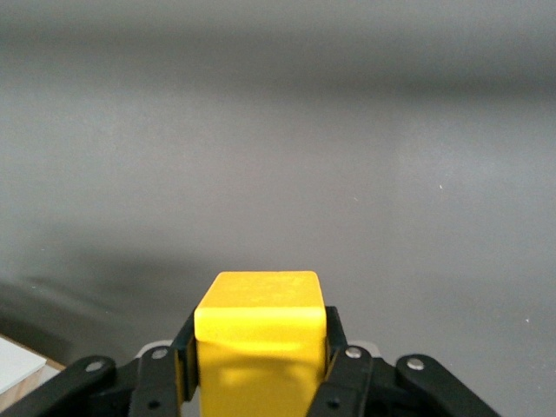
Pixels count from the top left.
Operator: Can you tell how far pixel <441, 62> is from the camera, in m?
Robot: 0.458 m
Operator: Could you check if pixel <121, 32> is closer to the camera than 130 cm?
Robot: yes
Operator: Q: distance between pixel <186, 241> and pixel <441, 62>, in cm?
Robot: 45.0 cm
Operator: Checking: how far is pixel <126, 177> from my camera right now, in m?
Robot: 0.523 m
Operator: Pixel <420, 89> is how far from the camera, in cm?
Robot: 46.4 cm
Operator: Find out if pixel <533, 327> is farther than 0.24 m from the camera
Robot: yes
